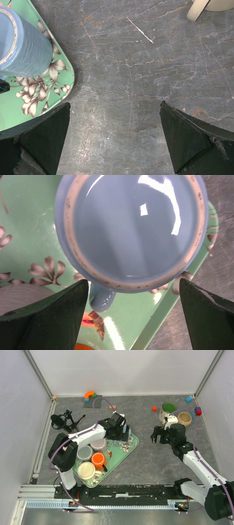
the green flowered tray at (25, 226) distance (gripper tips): 125 mm.
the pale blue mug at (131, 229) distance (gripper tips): 62 mm.
